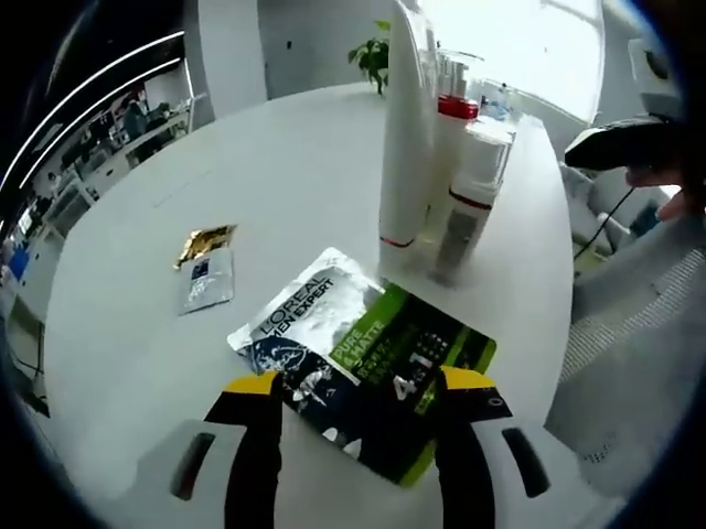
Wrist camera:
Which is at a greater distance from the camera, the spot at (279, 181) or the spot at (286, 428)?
the spot at (279, 181)
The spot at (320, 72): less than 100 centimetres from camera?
no
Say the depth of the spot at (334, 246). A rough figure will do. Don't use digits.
twenty-one centimetres
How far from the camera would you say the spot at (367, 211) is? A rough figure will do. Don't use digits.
twenty-five centimetres
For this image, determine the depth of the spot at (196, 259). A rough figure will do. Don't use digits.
twenty-one centimetres
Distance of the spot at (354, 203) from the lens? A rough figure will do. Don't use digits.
twenty-five centimetres
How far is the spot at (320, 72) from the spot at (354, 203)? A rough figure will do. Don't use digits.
three hundred two centimetres
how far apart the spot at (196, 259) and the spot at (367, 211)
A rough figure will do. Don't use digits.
nineteen centimetres
